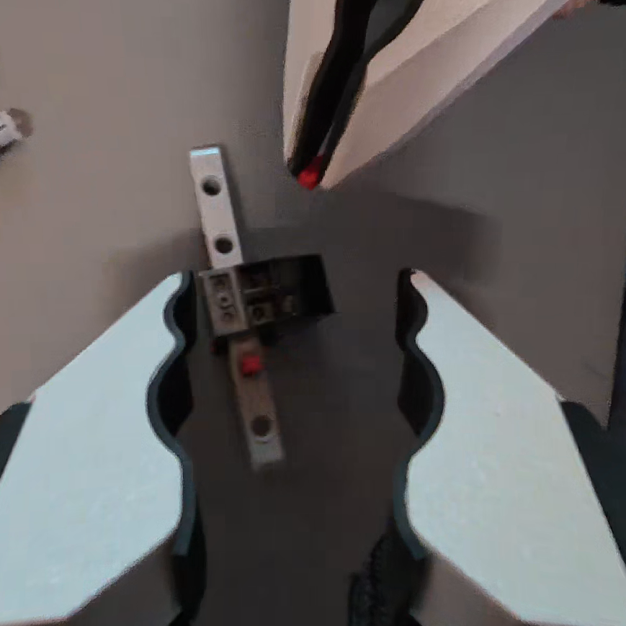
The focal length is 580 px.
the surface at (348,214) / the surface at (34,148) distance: 0.088 m.
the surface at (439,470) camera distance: 0.079 m.
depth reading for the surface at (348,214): 0.178 m.
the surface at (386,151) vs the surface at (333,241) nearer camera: The surface at (386,151).
